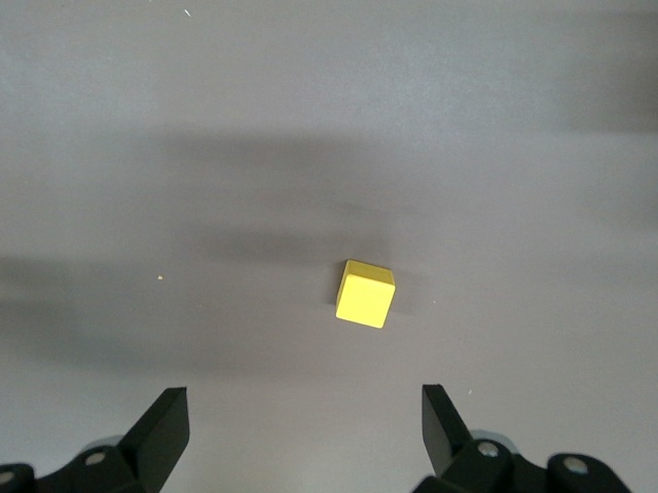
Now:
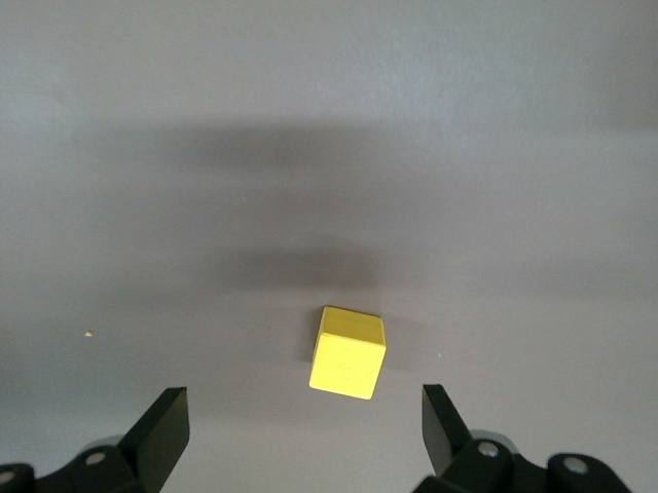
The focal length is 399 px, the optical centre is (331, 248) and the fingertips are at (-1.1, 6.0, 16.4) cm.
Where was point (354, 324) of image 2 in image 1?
[370, 271]
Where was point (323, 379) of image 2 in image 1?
[345, 311]
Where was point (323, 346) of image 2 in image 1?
[347, 284]
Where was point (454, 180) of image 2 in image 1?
[450, 165]
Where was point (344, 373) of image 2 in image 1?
[362, 306]
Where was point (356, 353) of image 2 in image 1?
[372, 290]
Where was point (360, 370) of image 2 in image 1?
[374, 304]
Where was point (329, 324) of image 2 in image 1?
[351, 269]
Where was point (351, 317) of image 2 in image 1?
[367, 267]
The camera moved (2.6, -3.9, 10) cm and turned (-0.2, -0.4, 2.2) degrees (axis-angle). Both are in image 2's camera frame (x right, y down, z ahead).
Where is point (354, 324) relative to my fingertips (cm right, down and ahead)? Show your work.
Same point in image 1: (370, 271)
Lens distortion: small
Without the rotation = (370, 271) rotated by (0.2, 0.4, -2.2) degrees = (374, 268)
Parallax in y = 268 − 324 = -56 px
Pixels from centre = 268 − 248 = 20 px
Depth = (focal length × move down − pixels from centre × move ahead) / parallax = (399 × (-3.9) − 20 × 10) / (-56) = (-1556.1 − 200) / (-56) = -1756.1 / (-56) = 31.4 cm
Right of the camera = (x − centre x) × depth / focal length = (354 − 331) × 31.4 / 399 = 1.8 cm
Down from the camera = (y − centre y) × depth / focal length = (324 − 248) × 31.4 / 399 = 6.0 cm
From the fingertips = (right, down, depth) − fingertips = (1.8, 6.0, 31.4) − (-1.1, 6.0, 16.4) = (2.9, 0.0, 15.0) cm
Between the fingers? no
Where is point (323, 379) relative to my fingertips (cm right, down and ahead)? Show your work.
Same point in image 1: (345, 311)
Lens distortion: small
Without the rotation = (345, 311) rotated by (0.2, 0.4, -2.2) degrees = (350, 309)
Parallax in y = 309 − 379 = -70 px
Pixels from centre = 309 − 248 = 61 px
Depth = (focal length × move down − pixels from centre × move ahead) / parallax = (399 × (-3.9) − 61 × 10) / (-70) = (-1556.1 − 610) / (-70) = -2166.1 / (-70) = 30.9 cm
Right of the camera = (x − centre x) × depth / focal length = (323 − 331) × 30.9 / 399 = -0.6 cm
Down from the camera = (y − centre y) × depth / focal length = (379 − 248) × 30.9 / 399 = 10.1 cm
From the fingertips = (right, down, depth) − fingertips = (-0.6, 10.1, 30.9) − (-1.1, 6.0, 16.4) = (0.5, 4.1, 14.5) cm
Between the fingers? no
